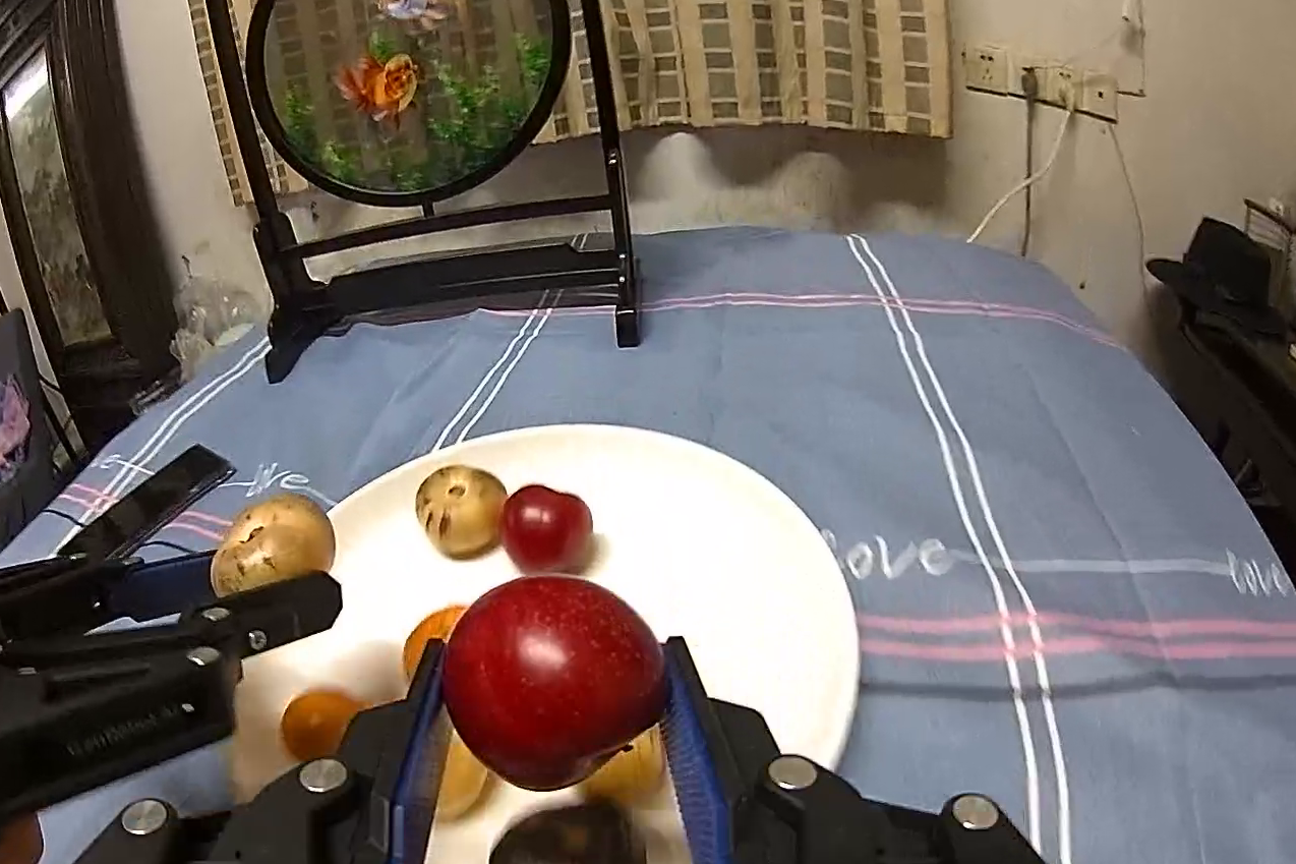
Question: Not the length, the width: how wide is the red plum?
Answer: 0.035m.

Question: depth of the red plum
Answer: 0.092m.

